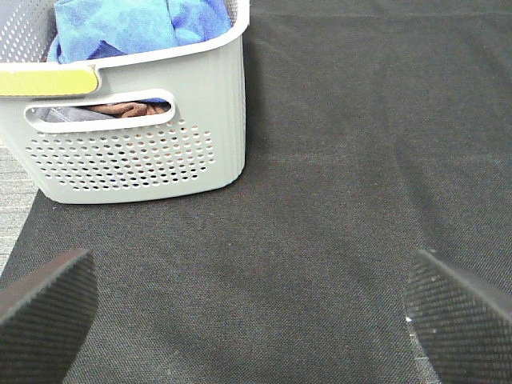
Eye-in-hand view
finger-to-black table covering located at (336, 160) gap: 0.372 meters
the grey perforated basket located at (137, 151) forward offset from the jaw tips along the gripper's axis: 0.259 meters
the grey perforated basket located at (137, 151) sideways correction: left 0.107 meters
